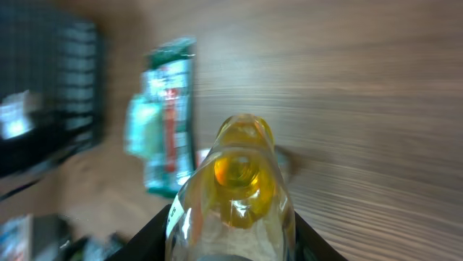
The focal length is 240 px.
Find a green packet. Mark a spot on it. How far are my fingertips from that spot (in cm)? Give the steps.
Where the fingertips would meet: at (228, 216), depth ~ 9.5 cm
Green packet: at (171, 166), depth ~ 43.6 cm
Ahead = object depth - fingertip depth = 43.6 - 9.5 = 34.1 cm
Right of the fingertips ~ -10.8 cm
Down from the fingertips ~ 3.3 cm
Total distance = sqrt(ahead**2 + right**2 + down**2) = sqrt(34.1**2 + (-10.8)**2 + 3.3**2) = 35.9 cm
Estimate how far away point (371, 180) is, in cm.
25.7
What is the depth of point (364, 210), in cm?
26.2
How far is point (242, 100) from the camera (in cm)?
35.6
